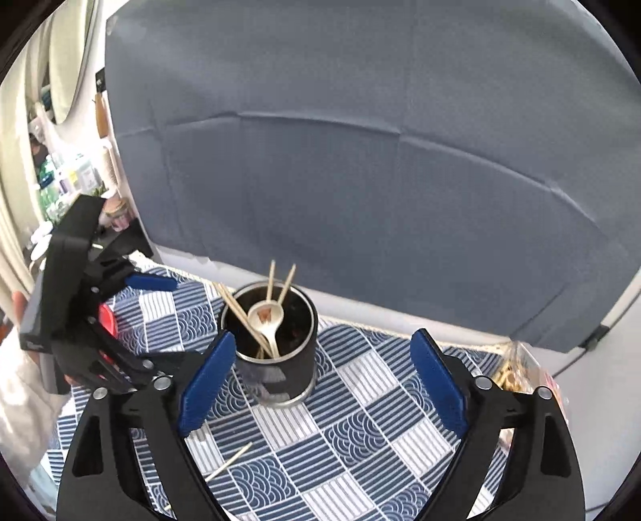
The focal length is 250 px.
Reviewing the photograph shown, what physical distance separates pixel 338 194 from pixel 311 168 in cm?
5.0

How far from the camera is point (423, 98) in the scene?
200 mm

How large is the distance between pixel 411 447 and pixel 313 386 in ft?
0.60

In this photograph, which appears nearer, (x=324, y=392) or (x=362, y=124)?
(x=362, y=124)

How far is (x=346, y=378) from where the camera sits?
357 millimetres

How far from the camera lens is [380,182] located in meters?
0.28

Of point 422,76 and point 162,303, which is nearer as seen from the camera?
point 422,76

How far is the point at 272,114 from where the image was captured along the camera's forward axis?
0.26 metres

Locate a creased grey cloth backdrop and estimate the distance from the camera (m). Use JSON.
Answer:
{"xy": [361, 160], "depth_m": 0.274}

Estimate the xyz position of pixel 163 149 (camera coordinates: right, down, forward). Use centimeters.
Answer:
(-28.2, -21.1, 34.2)

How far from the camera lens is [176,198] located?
1.362 ft

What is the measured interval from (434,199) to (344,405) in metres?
0.31

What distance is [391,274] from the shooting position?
15.04 inches

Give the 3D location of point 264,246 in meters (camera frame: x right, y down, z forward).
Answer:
(-0.097, -0.035, 0.428)

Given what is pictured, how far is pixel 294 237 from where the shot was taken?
0.39 m

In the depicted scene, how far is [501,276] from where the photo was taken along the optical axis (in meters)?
0.31

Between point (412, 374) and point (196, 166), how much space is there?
0.50 m

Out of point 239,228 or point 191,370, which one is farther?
point 239,228
